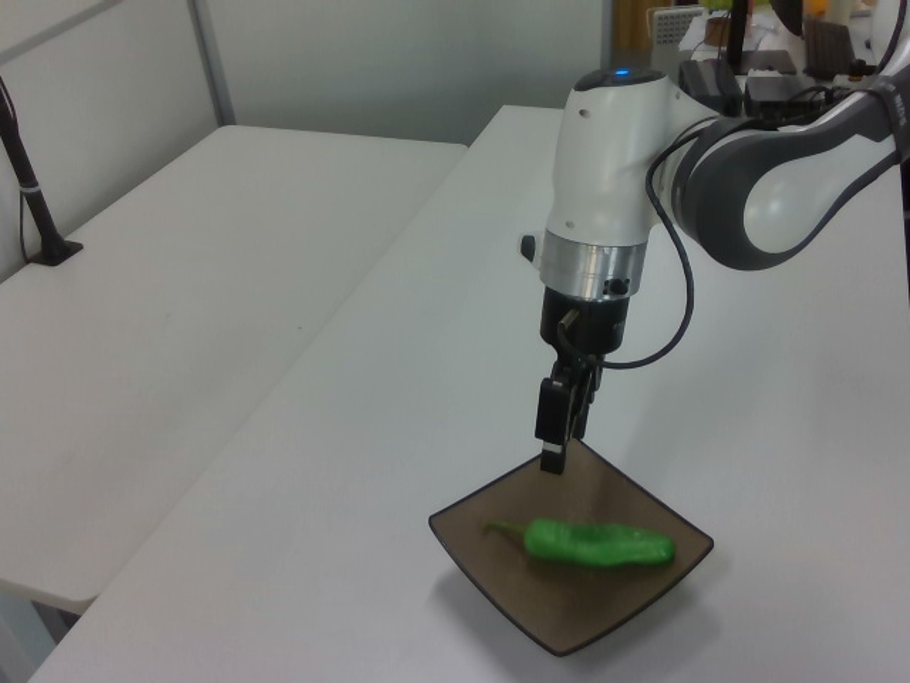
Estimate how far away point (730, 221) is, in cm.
62.5
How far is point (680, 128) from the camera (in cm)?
69.6
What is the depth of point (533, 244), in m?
0.773
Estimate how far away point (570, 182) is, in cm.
68.9
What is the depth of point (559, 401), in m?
0.733
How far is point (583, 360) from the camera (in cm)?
75.8
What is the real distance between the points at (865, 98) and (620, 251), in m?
0.206
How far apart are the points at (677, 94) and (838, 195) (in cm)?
14.5
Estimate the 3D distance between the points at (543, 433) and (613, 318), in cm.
11.7
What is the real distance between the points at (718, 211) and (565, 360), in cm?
19.1
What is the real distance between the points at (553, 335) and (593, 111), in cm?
19.3
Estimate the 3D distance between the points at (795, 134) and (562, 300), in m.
0.223
